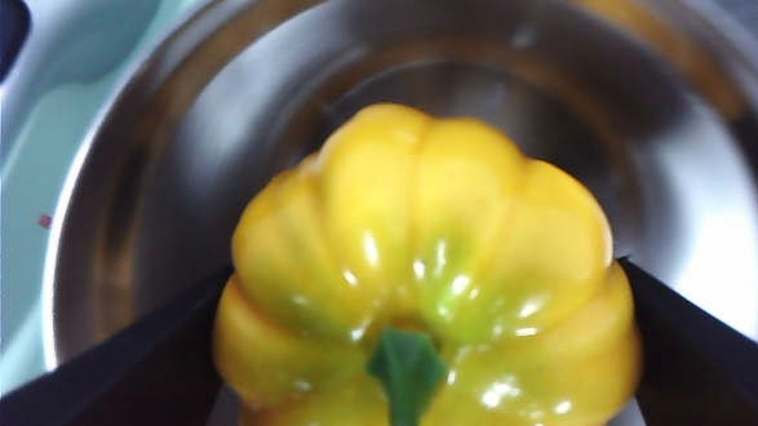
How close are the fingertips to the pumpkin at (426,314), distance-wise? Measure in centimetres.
About 3.2 cm from the pumpkin at (426,314).
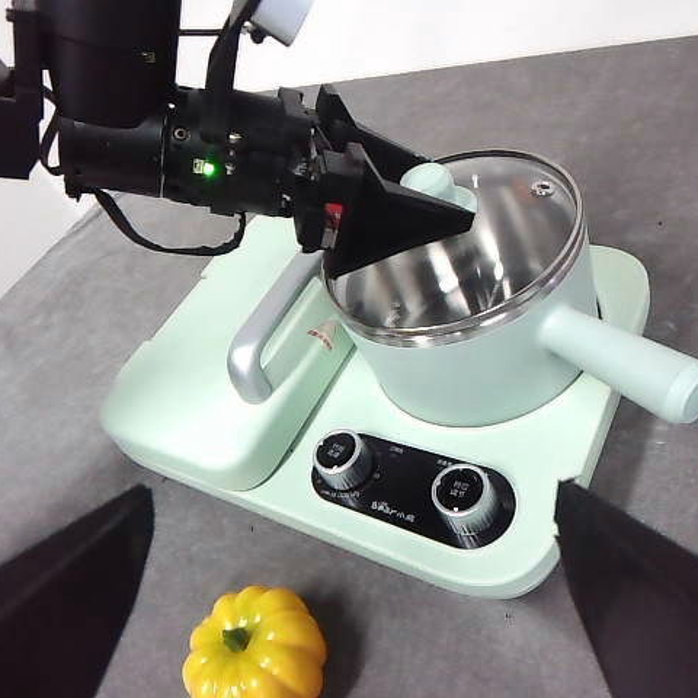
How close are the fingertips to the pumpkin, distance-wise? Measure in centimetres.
About 28.4 cm from the pumpkin.
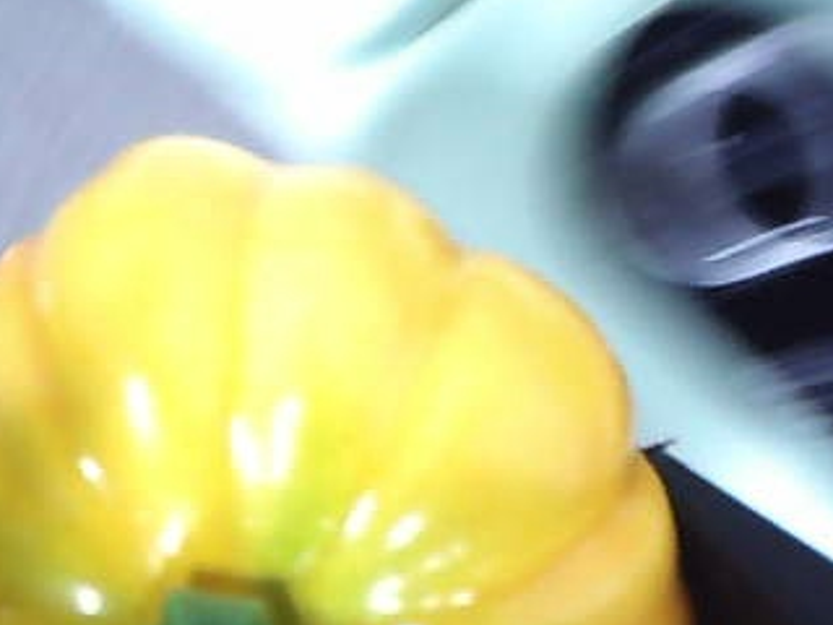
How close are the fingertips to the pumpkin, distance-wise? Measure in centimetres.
About 3.1 cm from the pumpkin.
